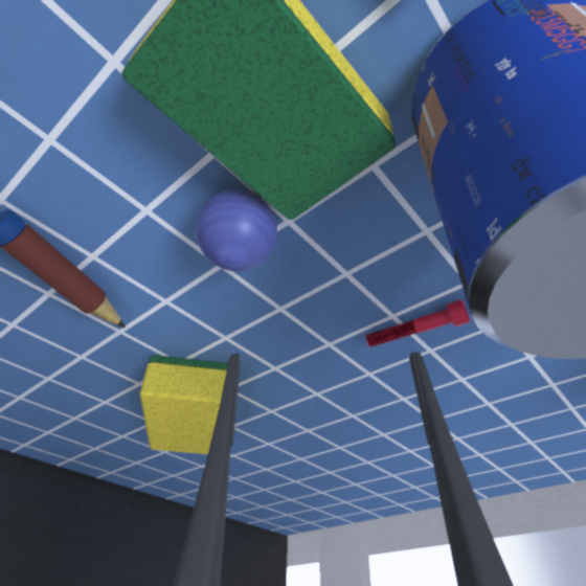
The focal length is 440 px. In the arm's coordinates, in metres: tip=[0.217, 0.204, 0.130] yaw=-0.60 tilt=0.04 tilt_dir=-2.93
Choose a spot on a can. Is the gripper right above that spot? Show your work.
Can: pixel (513, 166)
Going straight down, the gripper lands at: (320, 197)
Error right in the picture ≈ 0.043 m
Error up in the picture ≈ 0.057 m
Picture right, in the arm's axes = (cos(yaw), sin(yaw)) = (cos(-0.60), sin(-0.60)) = (0.825, -0.565)
Picture up, in the arm's axes = (-sin(yaw), cos(yaw)) = (0.565, 0.825)
Move = error right × picture right + error up × picture up = 0.043 × (0.825, -0.565) + 0.057 × (0.565, 0.825) = (0.068, 0.023) m
New position = tip + move = (0.217, 0.204) + (0.068, 0.023) = (0.285, 0.227) m
Length of the move = √(0.068² + 0.023²) = 0.072 m
Lined up (within 0.02 m)? 0.072 ≥ 0.02, so no
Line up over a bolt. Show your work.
Bolt: pixel (422, 323)
Going straight down, the gripper lands at: (320, 197)
Error right in the picture ≈ 0.070 m
Error up in the picture ≈ -0.112 m
Picture right, in the arm's axes = (cos(yaw), sin(yaw)) = (cos(-0.60), sin(-0.60)) = (0.825, -0.565)
Picture up, in the arm's axes = (-sin(yaw), cos(yaw)) = (0.565, 0.825)
Move = error right × picture right + error up × picture up = 0.070 × (0.825, -0.565) + (-0.112) × (0.565, 0.825) = (-0.006, -0.132) m
New position = tip + move = (0.217, 0.204) + (-0.006, -0.132) = (0.211, 0.072) m
Length of the move = √((-0.006)² + (-0.132)²) = 0.132 m
Lined up before the move (within 0.02 m)? 0.132 ≥ 0.02, so no
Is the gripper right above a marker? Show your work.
Marker: pixel (53, 268)
Going straight down, the gripper lands at: (320, 197)
Error right in the picture ≈ -0.147 m
Error up in the picture ≈ -0.059 m
Picture right, in the arm's axes = (cos(yaw), sin(yaw)) = (cos(-0.60), sin(-0.60)) = (0.825, -0.565)
Picture up, in the arm's axes = (-sin(yaw), cos(yaw)) = (0.565, 0.825)
Move = error right × picture right + error up × picture up = -0.147 × (0.825, -0.565) + (-0.059) × (0.565, 0.825) = (-0.155, 0.034) m
New position = tip + move = (0.217, 0.204) + (-0.155, 0.034) = (0.062, 0.238) m
Length of the move = √((-0.155)² + 0.034²) = 0.159 m
Lined up (within 0.02 m)? 0.159 ≥ 0.02, so no
